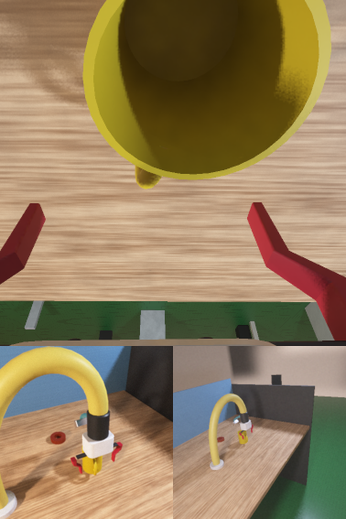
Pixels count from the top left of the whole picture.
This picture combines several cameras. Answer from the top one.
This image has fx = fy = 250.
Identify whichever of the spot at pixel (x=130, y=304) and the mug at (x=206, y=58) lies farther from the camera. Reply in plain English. Ranking the spot at pixel (x=130, y=304) and the mug at (x=206, y=58) by depth, the farther comes out as the spot at pixel (x=130, y=304).
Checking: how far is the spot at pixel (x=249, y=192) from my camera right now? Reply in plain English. The camera is separated from the spot at pixel (x=249, y=192) by 24.8 cm.
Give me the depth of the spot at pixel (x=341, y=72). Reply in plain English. The camera is separated from the spot at pixel (x=341, y=72) by 17.2 cm.
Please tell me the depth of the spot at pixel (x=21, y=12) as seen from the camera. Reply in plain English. The distance between the lens and the spot at pixel (x=21, y=12) is 13.5 cm.
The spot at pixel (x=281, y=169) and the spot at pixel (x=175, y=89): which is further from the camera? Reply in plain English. Of the spot at pixel (x=281, y=169) and the spot at pixel (x=175, y=89), the one sitting further away is the spot at pixel (x=281, y=169).
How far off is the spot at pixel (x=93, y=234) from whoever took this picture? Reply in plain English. The depth of the spot at pixel (x=93, y=234) is 28.6 cm.
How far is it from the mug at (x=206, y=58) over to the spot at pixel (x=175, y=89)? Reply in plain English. The actual distance between the mug at (x=206, y=58) and the spot at pixel (x=175, y=89) is close to 2.8 cm.
